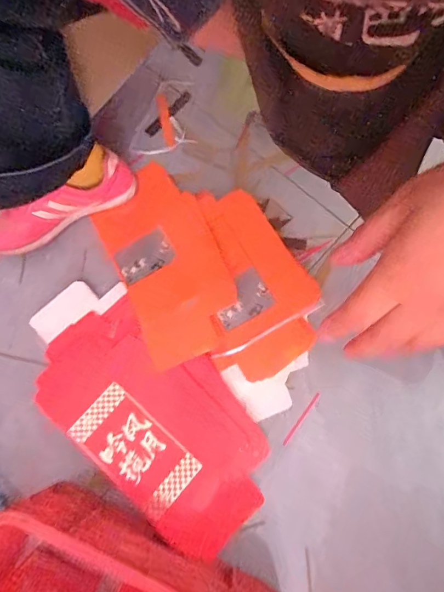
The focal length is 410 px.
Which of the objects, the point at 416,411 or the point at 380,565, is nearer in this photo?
the point at 380,565

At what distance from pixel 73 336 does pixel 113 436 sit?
15.2 centimetres

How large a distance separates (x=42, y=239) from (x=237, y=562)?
0.521 metres

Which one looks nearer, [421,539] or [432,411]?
[421,539]

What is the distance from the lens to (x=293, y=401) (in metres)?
0.566

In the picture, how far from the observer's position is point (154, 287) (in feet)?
1.888

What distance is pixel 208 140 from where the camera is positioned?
2.202 feet

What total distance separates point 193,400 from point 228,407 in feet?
0.161

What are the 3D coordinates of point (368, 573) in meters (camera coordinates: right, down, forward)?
(0.185, 0.350, 0.514)

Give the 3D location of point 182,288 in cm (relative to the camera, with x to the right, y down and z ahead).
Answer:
(-5.6, -1.0, 57.0)

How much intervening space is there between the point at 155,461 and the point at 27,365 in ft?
0.795

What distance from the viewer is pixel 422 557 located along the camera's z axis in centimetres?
51.6

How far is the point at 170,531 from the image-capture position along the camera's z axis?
492mm

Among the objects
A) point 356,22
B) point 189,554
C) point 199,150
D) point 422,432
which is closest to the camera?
point 356,22

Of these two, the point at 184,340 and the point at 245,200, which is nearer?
the point at 184,340

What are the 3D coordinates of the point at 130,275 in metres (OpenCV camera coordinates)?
(-0.132, -0.030, 0.590)

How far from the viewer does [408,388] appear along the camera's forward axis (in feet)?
1.918

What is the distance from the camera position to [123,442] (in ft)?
1.710

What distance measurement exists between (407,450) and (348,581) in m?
0.183

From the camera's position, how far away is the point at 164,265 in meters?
0.593

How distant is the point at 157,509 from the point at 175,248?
34.7cm

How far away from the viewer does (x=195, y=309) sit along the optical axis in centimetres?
55.8

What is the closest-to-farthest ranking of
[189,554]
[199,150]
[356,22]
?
[356,22] → [189,554] → [199,150]
